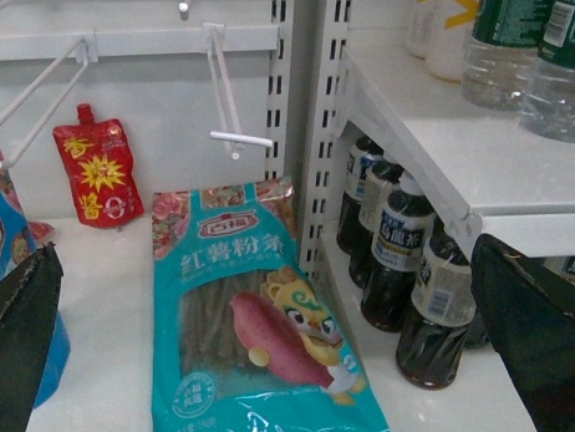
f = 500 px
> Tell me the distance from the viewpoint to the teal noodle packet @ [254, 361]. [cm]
About 46.2 cm.
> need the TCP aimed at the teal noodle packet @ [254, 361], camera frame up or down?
Go down to aim at the teal noodle packet @ [254, 361].
